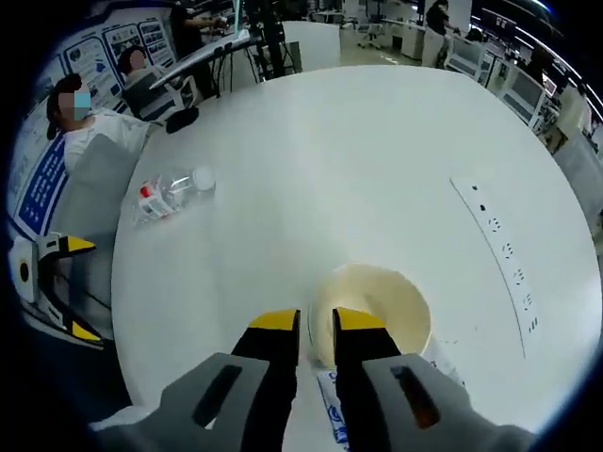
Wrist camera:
Along the camera's viewing axis, pixel x=445, y=266 is 174 mm out.
Pixel x=226, y=326 sits 168 mm from the camera.
Seen from the camera, pixel x=165, y=261 lies at a depth of 209 mm.
Relative to the camera, pixel x=211, y=270 sits at a depth of 199 mm.
The z-distance from the camera to pixel x=453, y=137 is 270 mm.
The camera depth at pixel x=285, y=200 is 234 mm.
The direct distance between pixel x=226, y=326 and pixel x=211, y=270 works out to 65 mm.
Pixel x=269, y=163 sits 266 mm from the camera.
